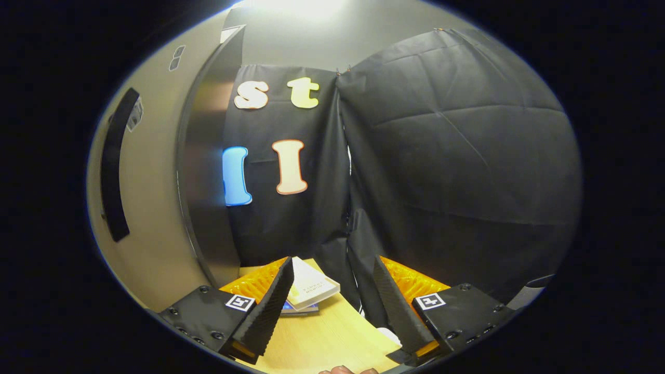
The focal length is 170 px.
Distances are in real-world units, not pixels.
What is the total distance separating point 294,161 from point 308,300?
2.205ft

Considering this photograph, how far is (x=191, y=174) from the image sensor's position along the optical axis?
238 mm

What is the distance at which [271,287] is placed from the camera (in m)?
0.088

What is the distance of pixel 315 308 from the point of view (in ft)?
1.224

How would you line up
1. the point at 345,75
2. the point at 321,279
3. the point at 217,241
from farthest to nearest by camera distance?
1. the point at 345,75
2. the point at 321,279
3. the point at 217,241

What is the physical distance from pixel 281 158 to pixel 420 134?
1.992 ft

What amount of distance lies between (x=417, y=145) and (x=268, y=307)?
598 millimetres

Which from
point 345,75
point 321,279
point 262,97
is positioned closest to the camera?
point 321,279

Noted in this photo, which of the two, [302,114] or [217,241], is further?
[302,114]

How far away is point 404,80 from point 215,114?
0.682m

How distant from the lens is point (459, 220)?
405 millimetres

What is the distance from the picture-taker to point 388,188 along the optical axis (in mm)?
667

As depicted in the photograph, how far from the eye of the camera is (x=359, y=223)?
2.844 ft

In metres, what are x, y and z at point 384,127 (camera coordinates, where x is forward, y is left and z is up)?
(0.611, -0.207, 0.293)

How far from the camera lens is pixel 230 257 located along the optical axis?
0.423 meters

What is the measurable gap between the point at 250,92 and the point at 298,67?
0.420 metres

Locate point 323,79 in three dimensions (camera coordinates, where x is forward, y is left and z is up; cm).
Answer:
(85.2, 6.2, 82.1)

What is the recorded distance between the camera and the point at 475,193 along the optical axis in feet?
1.153

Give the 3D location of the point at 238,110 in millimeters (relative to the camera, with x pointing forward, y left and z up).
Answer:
(614, 456, 439)

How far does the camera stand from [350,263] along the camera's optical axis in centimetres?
87.5

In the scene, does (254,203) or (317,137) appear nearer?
(254,203)

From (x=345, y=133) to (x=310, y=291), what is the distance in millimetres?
848

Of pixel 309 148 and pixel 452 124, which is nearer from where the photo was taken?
pixel 452 124
